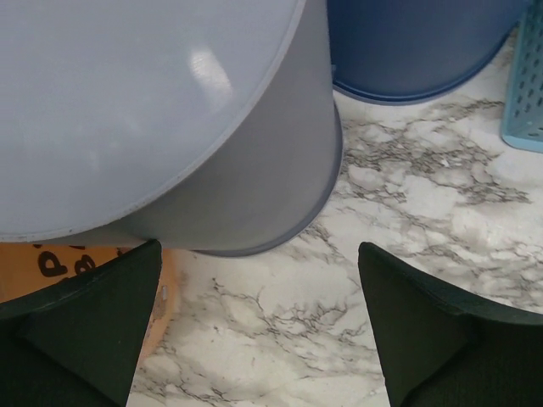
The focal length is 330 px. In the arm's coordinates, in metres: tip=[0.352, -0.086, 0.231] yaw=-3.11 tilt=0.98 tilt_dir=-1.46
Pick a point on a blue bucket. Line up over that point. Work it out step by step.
Blue bucket: at (402, 51)
Going straight down, the gripper lands at: (290, 244)
Offset right in the image ≈ 0.100 m
Offset up in the image ≈ 0.160 m
Image right, in the arm's axes = (cos(yaw), sin(yaw)) = (cos(-3.11), sin(-3.11)) = (-1.000, -0.032)
Image up, in the arm's axes = (-sin(yaw), cos(yaw)) = (0.032, -1.000)
Move = offset right · image right + offset up · image up = 0.100 · (-1.000, -0.032) + 0.160 · (0.032, -1.000) = (-0.095, -0.163) m
Goal = tip + move = (0.352, -0.086) + (-0.095, -0.163) = (0.257, -0.249) m
Length of the move = √((-0.095)² + (-0.163)²) = 0.189 m
Lined up before the move (within 0.02 m)? 0.189 ≥ 0.02, so no
